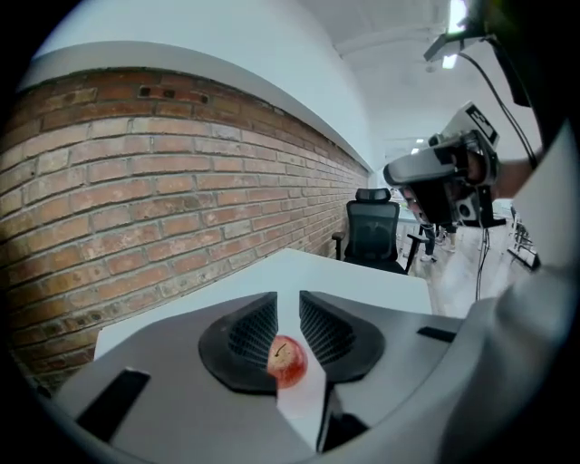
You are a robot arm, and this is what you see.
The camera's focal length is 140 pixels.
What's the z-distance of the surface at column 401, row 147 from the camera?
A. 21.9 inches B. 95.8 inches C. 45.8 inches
B.
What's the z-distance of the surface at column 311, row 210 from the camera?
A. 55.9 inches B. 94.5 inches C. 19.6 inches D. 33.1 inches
D.
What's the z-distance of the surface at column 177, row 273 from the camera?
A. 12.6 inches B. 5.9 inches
A.
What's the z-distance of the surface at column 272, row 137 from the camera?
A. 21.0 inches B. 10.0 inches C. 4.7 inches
A.
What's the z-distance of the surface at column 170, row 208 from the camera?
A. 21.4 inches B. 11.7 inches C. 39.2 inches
B.
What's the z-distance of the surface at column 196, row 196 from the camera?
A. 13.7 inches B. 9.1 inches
A.
